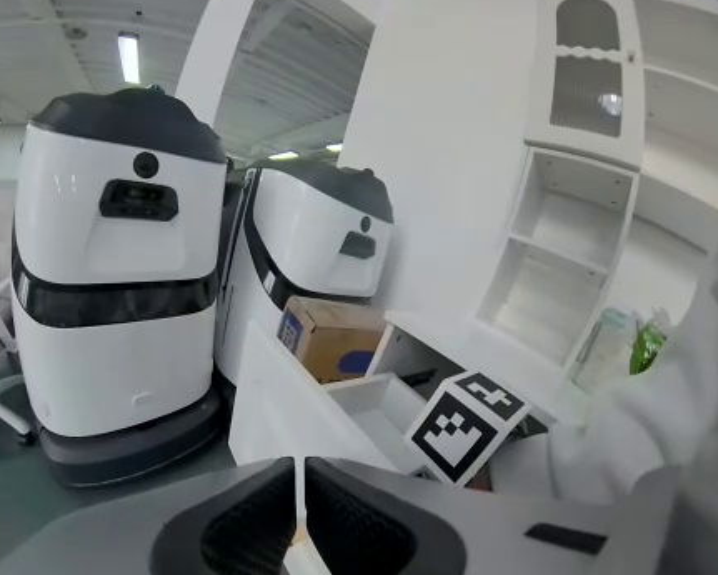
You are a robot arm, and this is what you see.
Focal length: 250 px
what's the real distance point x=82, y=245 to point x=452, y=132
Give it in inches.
Just about 51.4 in.

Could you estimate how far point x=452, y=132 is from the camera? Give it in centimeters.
I'd say 104.3 cm.

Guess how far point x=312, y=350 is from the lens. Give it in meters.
Approximately 0.511 m.

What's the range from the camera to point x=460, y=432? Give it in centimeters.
Around 16.9 cm.

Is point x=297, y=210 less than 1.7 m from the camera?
Yep

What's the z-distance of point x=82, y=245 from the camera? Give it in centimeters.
Point x=82, y=245 sits about 30.9 cm away.

